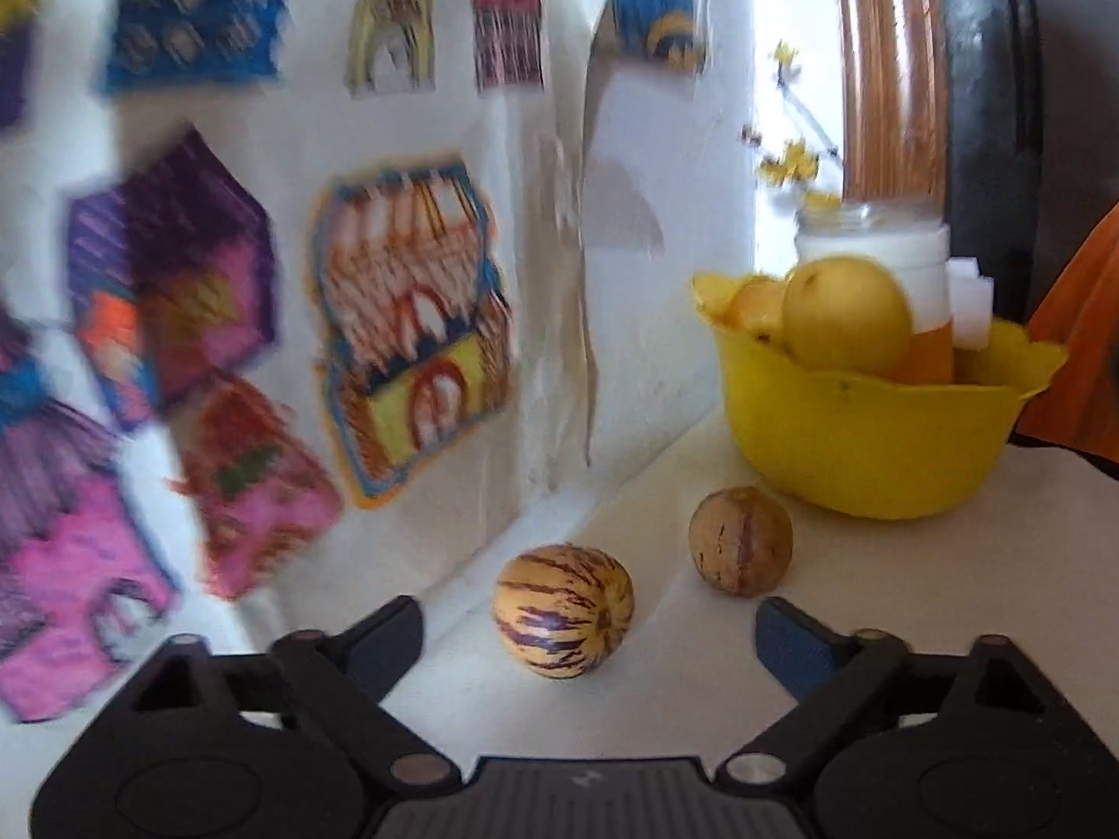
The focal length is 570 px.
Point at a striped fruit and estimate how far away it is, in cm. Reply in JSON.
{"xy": [563, 611], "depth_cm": 19.1}
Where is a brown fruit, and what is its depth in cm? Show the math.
Pixel: (740, 541)
Edge pixels: (740, 485), (740, 598)
Span in pixels = 598 − 485 = 113 px
Physical span ≈ 4.9 cm
Distance = focal length × physical span ÷ span in pixels = 570 × 4.9 ÷ 113 = 24.7 cm
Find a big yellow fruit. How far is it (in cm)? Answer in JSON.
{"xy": [844, 312], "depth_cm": 20.0}
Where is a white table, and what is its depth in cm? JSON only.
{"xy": [930, 586], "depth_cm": 23.5}
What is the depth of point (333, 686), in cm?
7.6
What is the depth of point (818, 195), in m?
0.268
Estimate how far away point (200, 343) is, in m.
0.118
